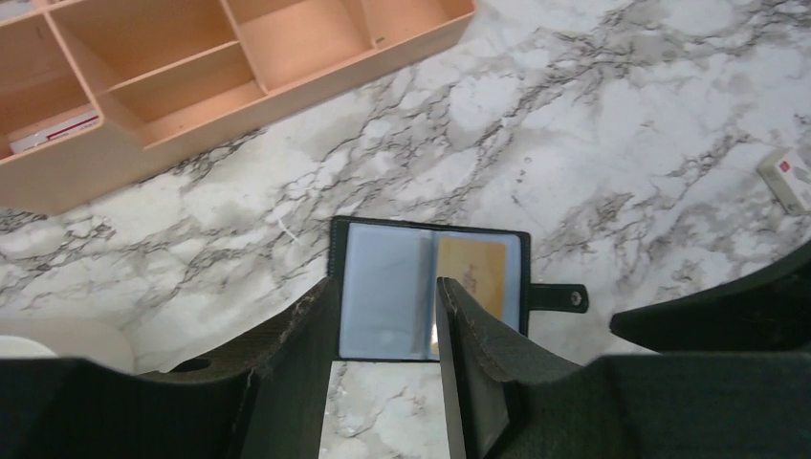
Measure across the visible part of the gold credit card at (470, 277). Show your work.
Physical size ≈ 5.4 cm
Endpoints: (436, 273), (504, 281)
Size in pixels = √((504 − 436)² + (281 − 273)²) = 68 px
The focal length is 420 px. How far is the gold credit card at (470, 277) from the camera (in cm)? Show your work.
Distance = focal length × physical size / size in pixels = 420 × 5.4 / 68 = 33.4 cm
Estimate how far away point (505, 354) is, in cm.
7.9
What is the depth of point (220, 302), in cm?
28.6
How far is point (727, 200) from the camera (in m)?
0.375
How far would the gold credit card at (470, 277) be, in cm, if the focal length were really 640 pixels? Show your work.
Distance = focal length × physical size / size in pixels = 640 × 5.4 / 68 = 50.8 cm
